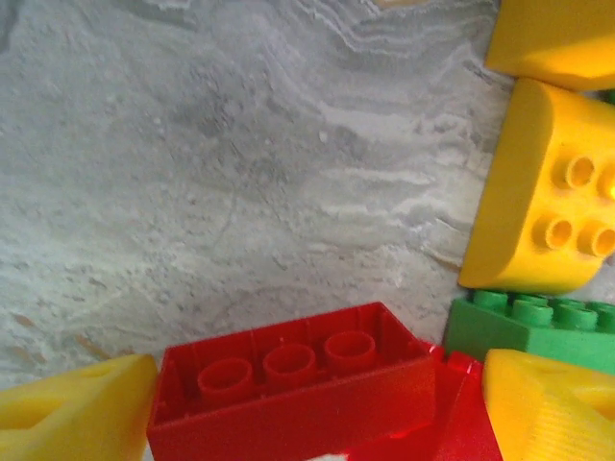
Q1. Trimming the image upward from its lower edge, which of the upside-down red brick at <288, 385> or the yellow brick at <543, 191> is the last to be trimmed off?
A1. The yellow brick.

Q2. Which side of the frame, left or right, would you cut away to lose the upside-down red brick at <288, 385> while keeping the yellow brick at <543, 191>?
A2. Left.

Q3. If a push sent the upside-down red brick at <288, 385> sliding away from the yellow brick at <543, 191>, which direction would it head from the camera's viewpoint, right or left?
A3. Left.

